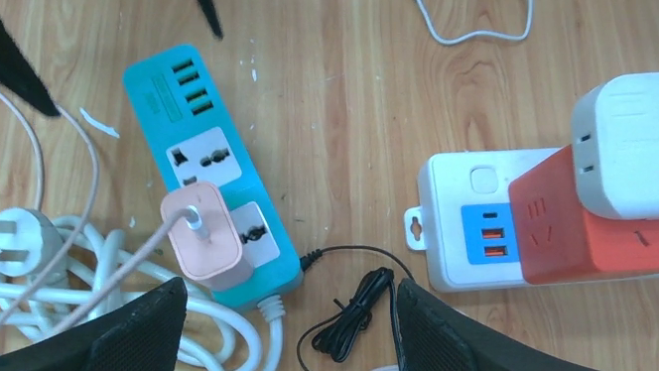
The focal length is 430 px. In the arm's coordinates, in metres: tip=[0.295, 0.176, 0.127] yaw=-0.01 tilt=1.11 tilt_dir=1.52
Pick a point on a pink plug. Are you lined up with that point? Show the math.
Pink plug: pixel (206, 243)
Spot straight below the gripper: (283, 307)
Error right in the picture ≈ -0.034 m
Error up in the picture ≈ 0.023 m
Picture right, in the arm's axes = (cos(yaw), sin(yaw)) = (cos(-0.01), sin(-0.01)) = (1.000, -0.010)
Picture up, in the arm's axes = (-sin(yaw), cos(yaw)) = (0.010, 1.000)
Move = error right × picture right + error up × picture up = -0.034 × (1.000, -0.010) + 0.023 × (0.010, 1.000) = (-0.034, 0.023) m
New position = tip + move = (0.295, 0.176) + (-0.034, 0.023) = (0.261, 0.199) m
Distance to move = √((-0.034)² + 0.023²) = 0.041 m
Lined up (within 0.02 m)? 0.041 ≥ 0.02, so no
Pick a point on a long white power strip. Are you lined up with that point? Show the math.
Long white power strip: pixel (466, 179)
Spot straight below the gripper: (283, 307)
Error right in the picture ≈ 0.102 m
Error up in the picture ≈ 0.072 m
Picture right, in the arm's axes = (cos(yaw), sin(yaw)) = (cos(-0.01), sin(-0.01)) = (1.000, -0.010)
Picture up, in the arm's axes = (-sin(yaw), cos(yaw)) = (0.010, 1.000)
Move = error right × picture right + error up × picture up = 0.102 × (1.000, -0.010) + 0.072 × (0.010, 1.000) = (0.103, 0.071) m
New position = tip + move = (0.295, 0.176) + (0.103, 0.071) = (0.398, 0.247) m
Distance to move = √(0.103² + 0.071²) = 0.125 m
Lined up (within 0.02 m)? 0.125 ≥ 0.02, so no
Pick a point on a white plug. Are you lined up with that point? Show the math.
White plug: pixel (651, 121)
Spot straight below the gripper: (283, 307)
Error right in the picture ≈ 0.139 m
Error up in the picture ≈ 0.065 m
Picture right, in the arm's axes = (cos(yaw), sin(yaw)) = (cos(-0.01), sin(-0.01)) = (1.000, -0.010)
Picture up, in the arm's axes = (-sin(yaw), cos(yaw)) = (0.010, 1.000)
Move = error right × picture right + error up × picture up = 0.139 × (1.000, -0.010) + 0.065 × (0.010, 1.000) = (0.140, 0.064) m
New position = tip + move = (0.295, 0.176) + (0.140, 0.064) = (0.435, 0.240) m
Distance to move = √(0.140² + 0.064²) = 0.154 m
Lined up (within 0.02 m)? 0.154 ≥ 0.02, so no
